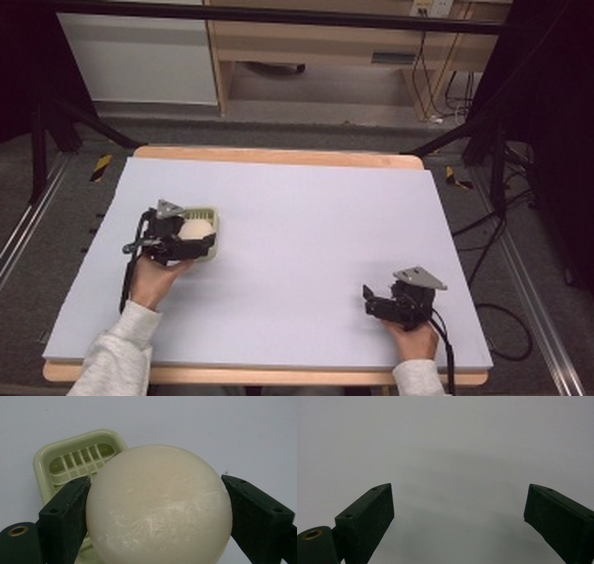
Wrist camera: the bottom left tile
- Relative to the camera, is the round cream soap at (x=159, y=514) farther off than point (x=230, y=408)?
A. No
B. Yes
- A. No
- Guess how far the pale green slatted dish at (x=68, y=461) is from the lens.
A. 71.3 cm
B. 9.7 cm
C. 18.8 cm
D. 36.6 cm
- C. 18.8 cm
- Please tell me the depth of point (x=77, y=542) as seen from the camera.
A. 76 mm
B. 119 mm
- A. 76 mm
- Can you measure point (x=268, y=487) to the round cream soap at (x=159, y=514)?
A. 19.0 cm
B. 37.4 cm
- A. 19.0 cm
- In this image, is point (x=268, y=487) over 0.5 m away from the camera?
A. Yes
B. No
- B. No
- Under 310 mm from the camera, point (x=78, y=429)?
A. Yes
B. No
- A. Yes
